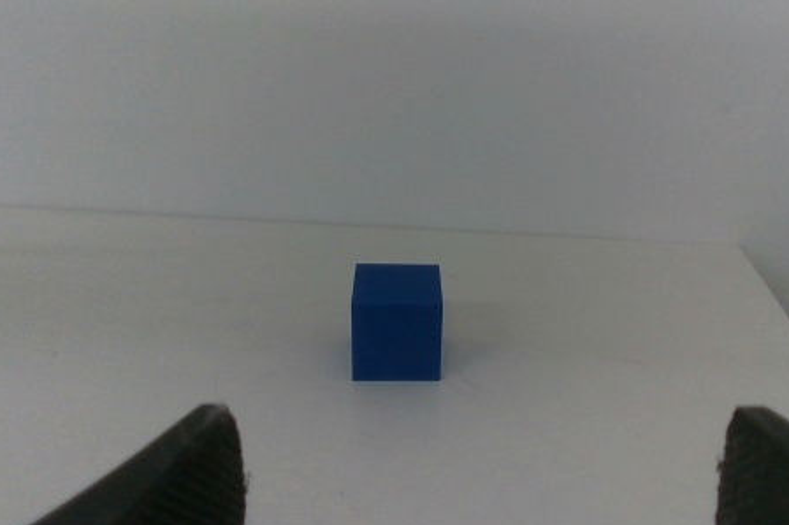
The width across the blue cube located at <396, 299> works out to 49 millimeters.
